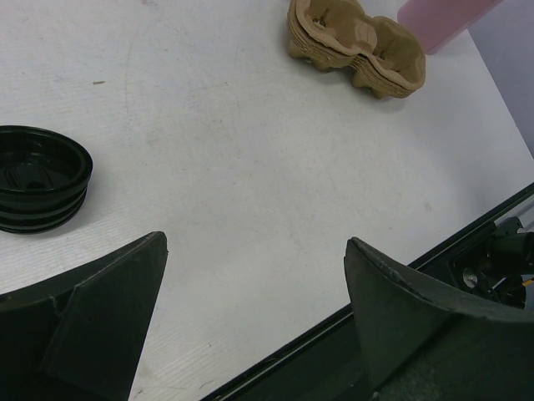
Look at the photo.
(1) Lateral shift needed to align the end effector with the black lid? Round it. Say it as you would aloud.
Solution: left by nineteen centimetres
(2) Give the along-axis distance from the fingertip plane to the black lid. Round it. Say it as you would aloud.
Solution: twelve centimetres
